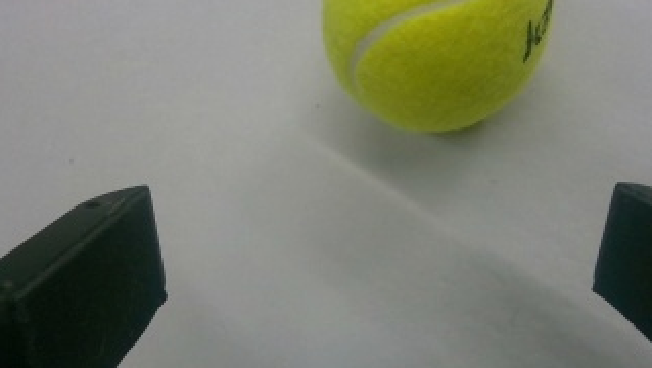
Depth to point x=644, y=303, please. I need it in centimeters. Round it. About 7 cm from the camera.
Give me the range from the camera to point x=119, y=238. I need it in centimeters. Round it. Maybe 7 cm.
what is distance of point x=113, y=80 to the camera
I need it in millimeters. It's about 215 mm away.
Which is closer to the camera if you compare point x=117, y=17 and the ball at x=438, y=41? The nearer one is the ball at x=438, y=41.
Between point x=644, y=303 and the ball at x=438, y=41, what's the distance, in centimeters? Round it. Straight line: 7 cm.
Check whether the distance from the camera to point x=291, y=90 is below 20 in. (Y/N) Y
